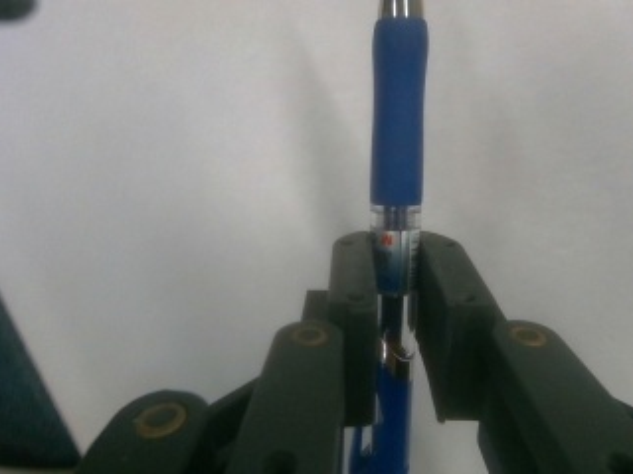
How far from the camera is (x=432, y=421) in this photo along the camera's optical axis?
0.458ft

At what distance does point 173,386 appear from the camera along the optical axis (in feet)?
0.467

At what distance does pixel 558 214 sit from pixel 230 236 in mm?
111

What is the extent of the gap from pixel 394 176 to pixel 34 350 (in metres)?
0.130

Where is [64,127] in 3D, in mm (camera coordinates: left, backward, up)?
(84, -150, 37)

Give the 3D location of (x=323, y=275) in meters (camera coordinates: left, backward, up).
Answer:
(-0.003, -0.141, -0.013)

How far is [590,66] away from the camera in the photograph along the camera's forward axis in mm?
143

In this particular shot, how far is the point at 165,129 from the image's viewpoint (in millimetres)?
149

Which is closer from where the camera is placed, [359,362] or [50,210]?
[359,362]

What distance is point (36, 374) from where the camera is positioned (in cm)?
14.6

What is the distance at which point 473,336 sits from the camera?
7.1 cm

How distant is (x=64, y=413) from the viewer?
143 millimetres

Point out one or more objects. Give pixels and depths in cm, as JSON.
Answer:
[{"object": "pen", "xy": [396, 149], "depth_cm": 8.6}]

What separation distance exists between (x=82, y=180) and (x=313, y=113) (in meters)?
0.080

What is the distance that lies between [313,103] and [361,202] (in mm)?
38

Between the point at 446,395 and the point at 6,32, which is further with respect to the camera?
the point at 6,32

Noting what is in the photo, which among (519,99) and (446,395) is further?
(519,99)

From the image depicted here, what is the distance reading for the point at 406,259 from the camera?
0.296ft
